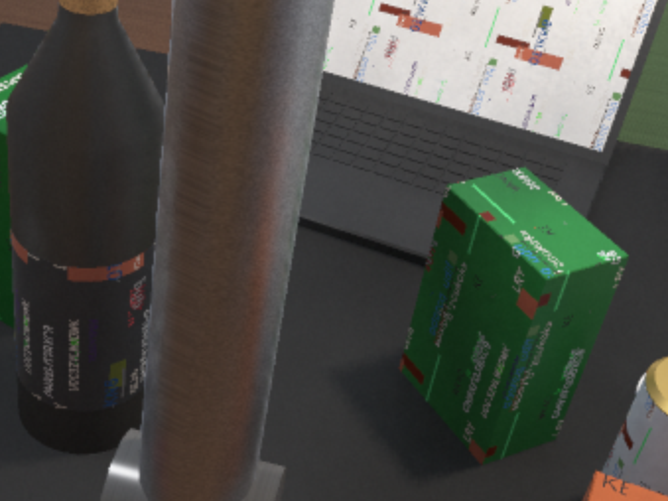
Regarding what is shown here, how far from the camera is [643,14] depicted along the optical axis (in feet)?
3.59

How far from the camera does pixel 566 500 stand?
0.78 metres

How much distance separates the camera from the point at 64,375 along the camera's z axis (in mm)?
697

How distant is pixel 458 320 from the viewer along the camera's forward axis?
0.78 metres

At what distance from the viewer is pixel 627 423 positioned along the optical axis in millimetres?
717

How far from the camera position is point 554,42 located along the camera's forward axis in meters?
1.11

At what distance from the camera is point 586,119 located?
1104mm
